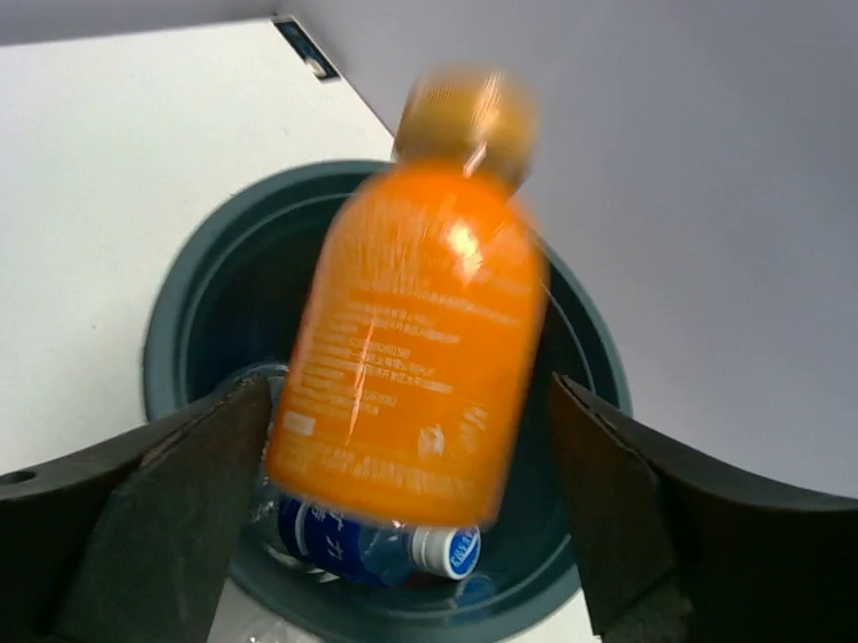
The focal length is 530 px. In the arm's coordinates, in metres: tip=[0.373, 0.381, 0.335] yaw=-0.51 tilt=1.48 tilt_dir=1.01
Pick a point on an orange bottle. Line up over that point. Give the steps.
Orange bottle: at (400, 409)
Where the gripper would land: (407, 387)
Offset right in the picture: about -0.010 m
Offset up in the picture: about -0.017 m
Picture right, in the arm's axes = (cos(yaw), sin(yaw)) = (cos(-0.51), sin(-0.51)) = (0.873, -0.488)
Picture up, in the arm's axes = (-sin(yaw), cos(yaw)) = (0.488, 0.873)
Move = offset right * picture right + offset up * picture up = -0.010 * (0.873, -0.488) + (-0.017) * (0.488, 0.873) = (-0.017, -0.010) m
New position = tip + move = (0.373, 0.381) + (-0.017, -0.010) = (0.356, 0.371) m
Length of the move = sqrt((-0.017)^2 + (-0.010)^2) = 0.01972 m
Lined up before the move (within 0.02 m)? 0.01972 < 0.02, so yes
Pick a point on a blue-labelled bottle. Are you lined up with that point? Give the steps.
Blue-labelled bottle: at (404, 556)
Where the gripper would land: (407, 387)
Offset right in the picture: about 0.047 m
Offset up in the picture: about -0.023 m
Picture right, in the arm's axes = (cos(yaw), sin(yaw)) = (cos(-0.51), sin(-0.51)) = (0.873, -0.488)
Picture up, in the arm's axes = (-sin(yaw), cos(yaw)) = (0.488, 0.873)
Move = offset right * picture right + offset up * picture up = 0.047 * (0.873, -0.488) + (-0.023) * (0.488, 0.873) = (0.030, -0.043) m
New position = tip + move = (0.373, 0.381) + (0.030, -0.043) = (0.403, 0.338) m
Length of the move = sqrt(0.030^2 + (-0.043)^2) = 0.052 m
Lined up (within 0.02 m)? 0.052 >= 0.02, so no
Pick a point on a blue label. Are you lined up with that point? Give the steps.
Blue label: at (465, 541)
Where the gripper would land: (407, 387)
Offset right in the picture: about 0.072 m
Offset up in the picture: about -0.017 m
Picture right, in the arm's axes = (cos(yaw), sin(yaw)) = (cos(-0.51), sin(-0.51)) = (0.873, -0.488)
Picture up, in the arm's axes = (-sin(yaw), cos(yaw)) = (0.488, 0.873)
Move = offset right * picture right + offset up * picture up = 0.072 * (0.873, -0.488) + (-0.017) * (0.488, 0.873) = (0.055, -0.050) m
New position = tip + move = (0.373, 0.381) + (0.055, -0.050) = (0.428, 0.331) m
Length of the move = sqrt(0.055^2 + (-0.050)^2) = 0.074 m
Lined up (within 0.02 m)? 0.074 >= 0.02, so no
